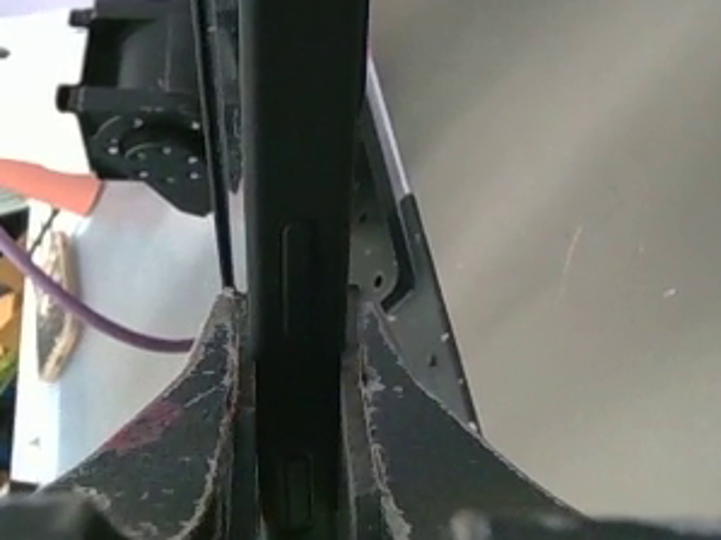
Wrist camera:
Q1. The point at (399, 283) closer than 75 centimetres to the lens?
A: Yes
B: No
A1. A

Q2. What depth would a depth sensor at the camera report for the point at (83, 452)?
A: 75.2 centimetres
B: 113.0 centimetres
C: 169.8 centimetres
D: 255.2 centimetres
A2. A

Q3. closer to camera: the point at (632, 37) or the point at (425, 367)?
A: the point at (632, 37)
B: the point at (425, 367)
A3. A

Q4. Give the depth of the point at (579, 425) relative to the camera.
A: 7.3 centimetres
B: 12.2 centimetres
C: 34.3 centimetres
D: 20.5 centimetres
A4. C

